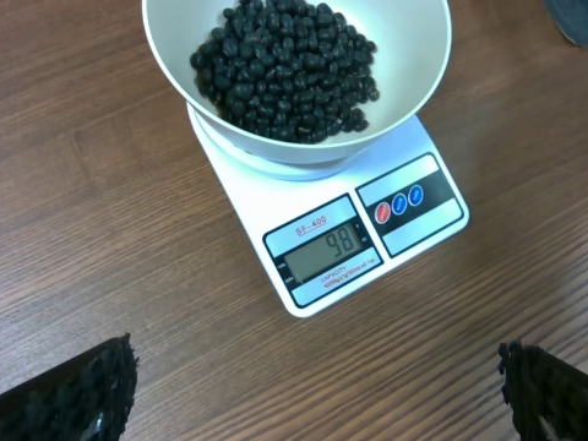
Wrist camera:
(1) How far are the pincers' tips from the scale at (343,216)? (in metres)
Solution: 0.185
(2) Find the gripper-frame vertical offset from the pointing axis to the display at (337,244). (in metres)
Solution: down: 0.062
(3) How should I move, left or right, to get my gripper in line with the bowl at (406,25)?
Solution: right
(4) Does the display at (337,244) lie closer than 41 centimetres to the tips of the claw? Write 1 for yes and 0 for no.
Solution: 1
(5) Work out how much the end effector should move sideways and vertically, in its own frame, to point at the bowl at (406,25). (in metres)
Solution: right: 0.050, up: 0.074
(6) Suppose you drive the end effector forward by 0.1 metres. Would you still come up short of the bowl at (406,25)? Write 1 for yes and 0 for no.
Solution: 1
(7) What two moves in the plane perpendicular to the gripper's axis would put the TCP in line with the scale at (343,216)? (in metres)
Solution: right: 0.010, down: 0.046
